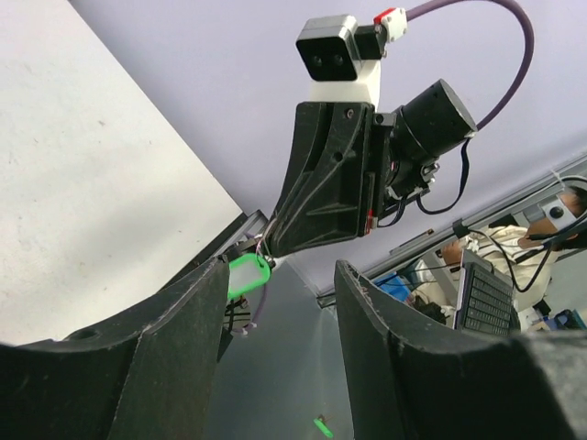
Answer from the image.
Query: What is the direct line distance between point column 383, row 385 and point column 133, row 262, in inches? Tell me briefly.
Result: The straight-line distance between point column 383, row 385 and point column 133, row 262 is 23.7 in.
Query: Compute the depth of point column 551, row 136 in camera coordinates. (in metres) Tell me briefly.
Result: In camera coordinates, point column 551, row 136 has a depth of 0.667 m.
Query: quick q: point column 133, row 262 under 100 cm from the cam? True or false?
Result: True.
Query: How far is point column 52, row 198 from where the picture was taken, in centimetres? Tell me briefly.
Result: From the viewpoint of this photo, point column 52, row 198 is 54.5 cm away.
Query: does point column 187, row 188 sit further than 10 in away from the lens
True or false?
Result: True.
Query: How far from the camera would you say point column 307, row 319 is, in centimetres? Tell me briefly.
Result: From where the picture was taken, point column 307, row 319 is about 88.6 cm away.
